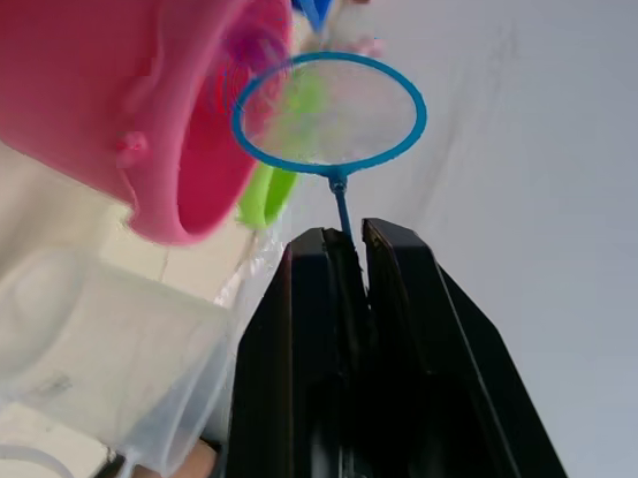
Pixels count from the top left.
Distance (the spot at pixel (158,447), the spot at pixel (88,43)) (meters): 0.184
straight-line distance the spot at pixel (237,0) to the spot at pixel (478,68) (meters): 0.639
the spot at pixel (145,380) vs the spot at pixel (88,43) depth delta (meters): 0.093
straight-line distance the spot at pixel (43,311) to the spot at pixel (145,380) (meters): 0.073
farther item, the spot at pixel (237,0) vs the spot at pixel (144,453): spot at pixel (144,453)
